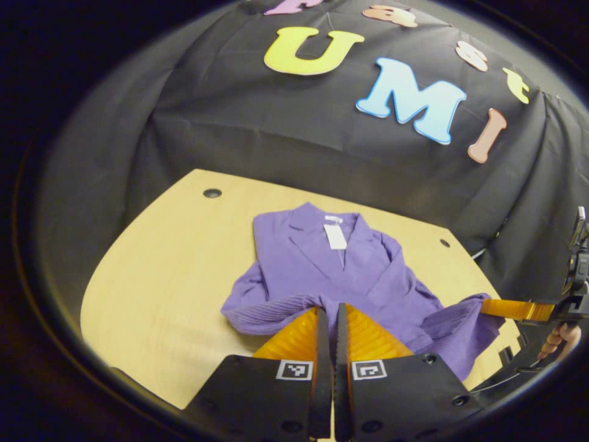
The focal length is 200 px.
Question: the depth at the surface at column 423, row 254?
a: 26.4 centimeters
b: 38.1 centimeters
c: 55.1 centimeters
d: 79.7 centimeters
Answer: c

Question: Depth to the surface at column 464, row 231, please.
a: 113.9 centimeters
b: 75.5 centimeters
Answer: b

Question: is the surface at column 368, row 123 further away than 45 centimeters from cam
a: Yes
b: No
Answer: a

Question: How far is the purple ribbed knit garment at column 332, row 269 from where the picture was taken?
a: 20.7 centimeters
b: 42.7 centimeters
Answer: b

